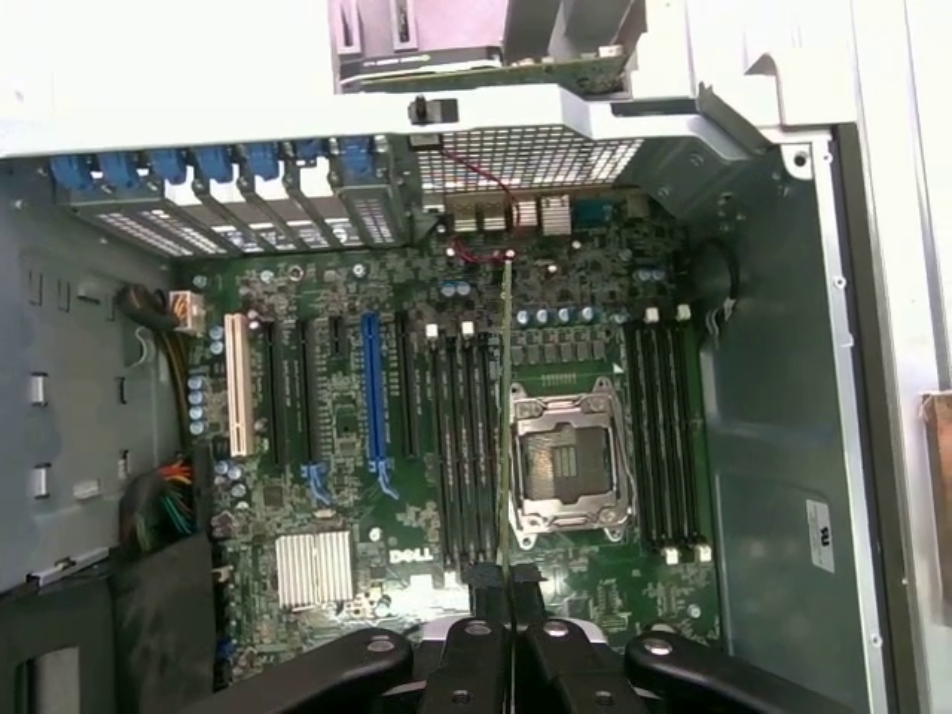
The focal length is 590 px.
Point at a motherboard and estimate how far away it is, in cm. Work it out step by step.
Location: (345, 368)
Endpoints: (215, 457), (701, 415)
Apparent size = sqrt((701 - 215)^2 + (457 - 415)^2) = 488 px
Physical size: about 30.5 cm
Distance from the camera = focal length * physical size / apparent size = 590 * 30.5 / 488 = 36.9 cm
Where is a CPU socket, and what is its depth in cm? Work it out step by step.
Location: (570, 460)
Endpoints: (565, 396), (572, 530)
Apparent size = sqrt((572 - 565)^2 + (530 - 396)^2) = 134 px
Physical size: about 8.3 cm
Distance from the camera = focal length * physical size / apparent size = 590 * 8.3 / 134 = 36.5 cm
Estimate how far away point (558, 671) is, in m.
0.086
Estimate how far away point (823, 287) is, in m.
0.231
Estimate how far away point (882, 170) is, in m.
0.410
